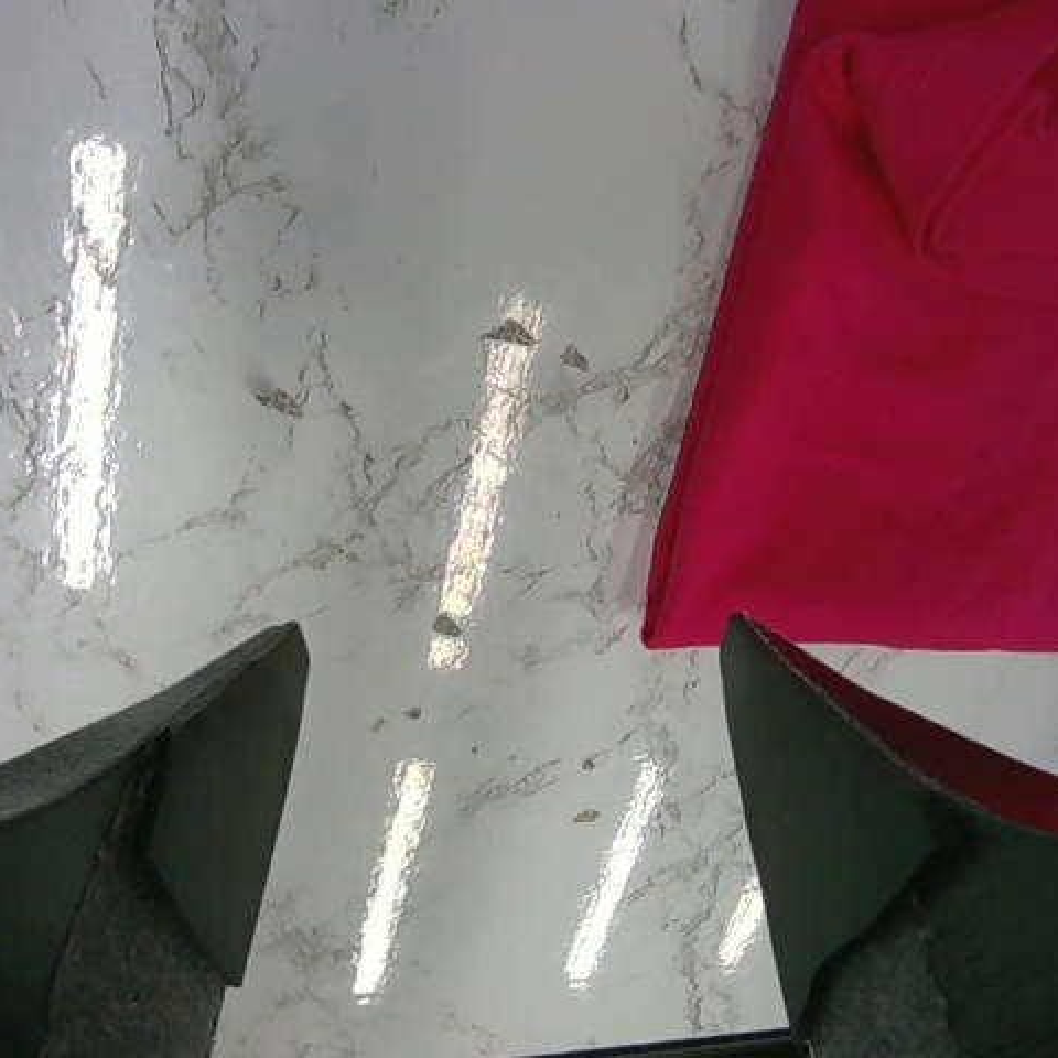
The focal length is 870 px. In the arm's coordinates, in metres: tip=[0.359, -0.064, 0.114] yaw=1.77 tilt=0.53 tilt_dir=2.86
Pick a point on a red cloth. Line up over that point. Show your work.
Red cloth: pixel (951, 435)
Spot straight below the gripper: (415, 457)
Offset right in the image ≈ 0.172 m
Offset up in the image ≈ -0.006 m (measured parallel to the ground, though from here the point appears above the landing spot)
Image right, in the arm's axes = (cos(yaw), sin(yaw)) = (cos(1.77), sin(1.77)) = (-0.198, 0.980)
Image up, in the arm's axes = (-sin(yaw), cos(yaw)) = (-0.980, -0.198)
Move = offset right × image right + offset up × image up = 0.172 × (-0.198, 0.980) + (-0.006) × (-0.980, -0.198) = (-0.028, 0.170) m
Target = tip + move = (0.359, -0.064) + (-0.028, 0.170) = (0.331, 0.106) m
Distance to move = √((-0.028)² + 0.170²) = 0.172 m
Lined up to begin with (within 0.02 m)? 0.172 ≥ 0.02, so no
